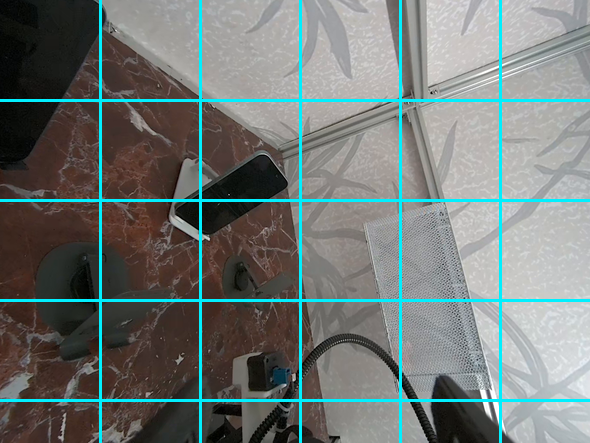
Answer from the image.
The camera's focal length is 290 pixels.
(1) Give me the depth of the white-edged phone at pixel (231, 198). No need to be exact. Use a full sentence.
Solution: The camera sees the white-edged phone at pixel (231, 198) at a depth of 0.41 meters.
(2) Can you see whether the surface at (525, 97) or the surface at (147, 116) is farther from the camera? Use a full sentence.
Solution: As for the surface at (525, 97) and the surface at (147, 116), the farther away is the surface at (525, 97).
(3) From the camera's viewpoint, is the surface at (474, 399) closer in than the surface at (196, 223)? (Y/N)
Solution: N.
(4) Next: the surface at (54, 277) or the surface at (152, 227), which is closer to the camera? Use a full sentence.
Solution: In the depth comparison of the surface at (54, 277) and the surface at (152, 227), the closer one is the surface at (54, 277).
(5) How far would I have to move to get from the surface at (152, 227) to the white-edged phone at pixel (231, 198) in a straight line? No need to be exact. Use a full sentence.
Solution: The distance from the surface at (152, 227) to the white-edged phone at pixel (231, 198) is 0.10 meters.
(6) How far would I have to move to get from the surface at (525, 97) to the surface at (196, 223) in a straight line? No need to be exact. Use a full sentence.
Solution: A straight line from the surface at (525, 97) to the surface at (196, 223) would be 0.74 meters long.
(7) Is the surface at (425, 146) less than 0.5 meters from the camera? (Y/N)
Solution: N.
